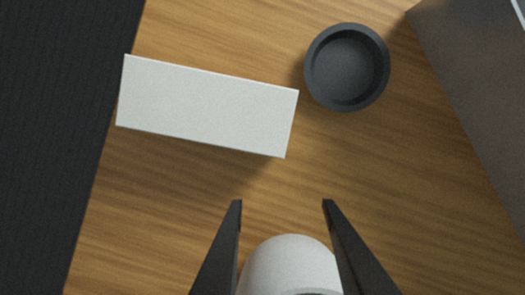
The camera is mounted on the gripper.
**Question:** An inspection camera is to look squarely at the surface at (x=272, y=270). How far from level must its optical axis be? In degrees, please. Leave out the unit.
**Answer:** 2

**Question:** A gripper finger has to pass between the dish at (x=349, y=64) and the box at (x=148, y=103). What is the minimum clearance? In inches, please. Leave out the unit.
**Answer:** 0.4

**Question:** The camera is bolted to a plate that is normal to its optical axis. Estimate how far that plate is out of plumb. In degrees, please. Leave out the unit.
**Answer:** 82

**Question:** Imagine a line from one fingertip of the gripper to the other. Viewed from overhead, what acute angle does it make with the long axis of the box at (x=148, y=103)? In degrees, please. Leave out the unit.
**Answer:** 12

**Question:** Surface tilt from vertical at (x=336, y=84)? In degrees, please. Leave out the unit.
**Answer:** 90

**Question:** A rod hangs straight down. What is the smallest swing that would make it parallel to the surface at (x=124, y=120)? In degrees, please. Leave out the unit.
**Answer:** 90

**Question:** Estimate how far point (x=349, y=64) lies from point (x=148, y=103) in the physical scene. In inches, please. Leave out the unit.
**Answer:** 5.7

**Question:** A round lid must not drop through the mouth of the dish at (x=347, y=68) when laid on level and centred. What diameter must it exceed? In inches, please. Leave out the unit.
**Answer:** 2.1

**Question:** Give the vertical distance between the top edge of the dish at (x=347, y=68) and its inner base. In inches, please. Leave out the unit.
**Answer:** 0.3

